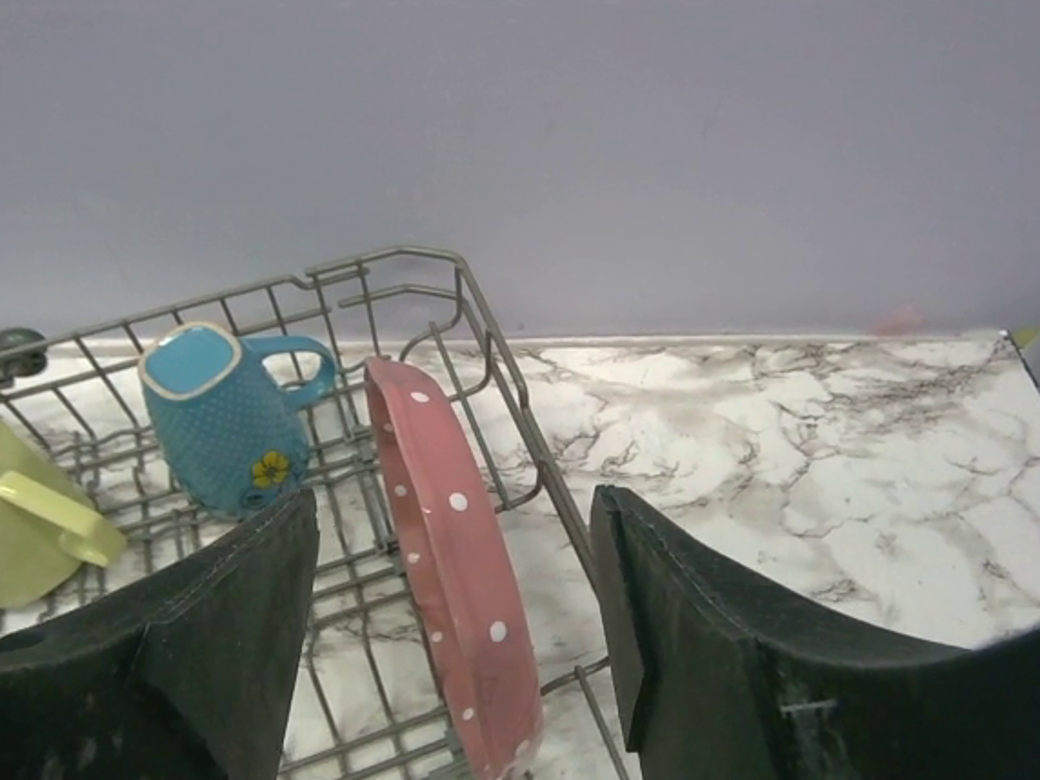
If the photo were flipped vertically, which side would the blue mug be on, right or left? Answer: Left
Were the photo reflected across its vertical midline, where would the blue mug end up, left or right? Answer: Right
